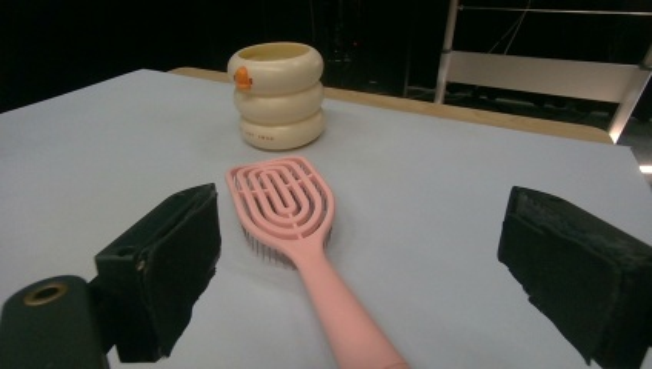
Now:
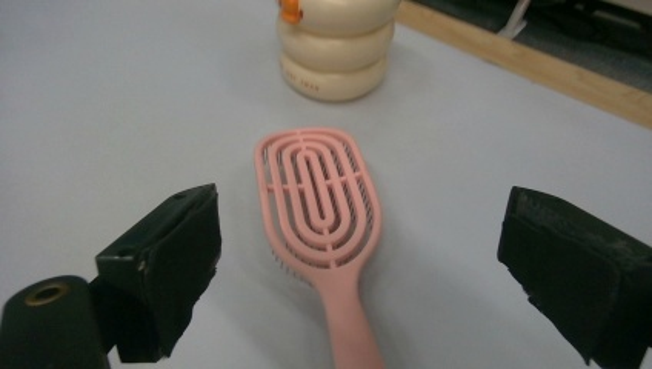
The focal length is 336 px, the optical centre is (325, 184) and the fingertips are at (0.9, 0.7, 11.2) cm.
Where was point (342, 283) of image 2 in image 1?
[310, 248]
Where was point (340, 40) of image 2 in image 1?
[284, 98]
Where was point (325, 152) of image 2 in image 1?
[283, 169]
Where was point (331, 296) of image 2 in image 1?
[302, 258]
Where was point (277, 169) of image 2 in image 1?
[245, 182]
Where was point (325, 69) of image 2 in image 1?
[275, 123]
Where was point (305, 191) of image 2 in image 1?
[270, 193]
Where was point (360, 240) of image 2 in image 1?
[319, 218]
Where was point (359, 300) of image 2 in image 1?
[326, 260]
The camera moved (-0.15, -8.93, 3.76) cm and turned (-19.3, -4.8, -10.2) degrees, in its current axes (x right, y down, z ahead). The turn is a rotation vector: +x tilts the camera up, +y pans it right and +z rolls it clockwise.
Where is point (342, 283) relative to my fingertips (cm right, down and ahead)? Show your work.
Match in image 1: (310, 248)
Lens distortion: small
Without the rotation = (310, 248) rotated by (19.3, 4.8, 10.2) degrees = (337, 133)
Parallax in y = 133 - 283 = -150 px
Pixels from centre = 133 - 184 = -51 px
Depth = (focal length * move down - pixels from centre * move ahead) / parallax = (336 * (-8.93) - (-51) * 3.76) / (-150) = (-3000.48 - (-191.76)) / (-150) = -2808.72 / (-150) = 18.7 cm
Right of the camera = (x - centre x) * depth / focal length = (342 - 325) * 18.7 / 336 = 0.9 cm
Down from the camera = (y - centre y) * depth / focal length = (283 - 184) * 18.7 / 336 = 5.5 cm
Offset = (right, down, depth) - fingertips = (0.9, 5.5, 18.7) - (0.9, 0.7, 11.2) = (0.0, 4.8, 7.5) cm
Between the fingers? no
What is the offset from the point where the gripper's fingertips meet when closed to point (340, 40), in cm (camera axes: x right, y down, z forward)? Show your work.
Match in image 1: (284, 98)
Lens distortion: small
Without the rotation = (284, 98) rotated by (19.3, 4.8, 10.2) degrees = (338, -43)
Parallax in y = -43 - 40 = -83 px
Pixels from centre = -43 - 184 = -227 px
Depth = (focal length * move down - pixels from centre * move ahead) / parallax = (336 * (-8.93) - (-227) * 3.76) / (-83) = (-3000.48 - (-853.52)) / (-83) = -2146.96 / (-83) = 25.9 cm
Right of the camera = (x - centre x) * depth / focal length = (340 - 325) * 25.9 / 336 = 1.2 cm
Down from the camera = (y - centre y) * depth / focal length = (40 - 184) * 25.9 / 336 = -11.1 cm
Offset = (right, down, depth) - fingertips = (1.2, -11.1, 25.9) - (0.9, 0.7, 11.2) = (0.3, -11.8, 14.7) cm
Between the fingers? no
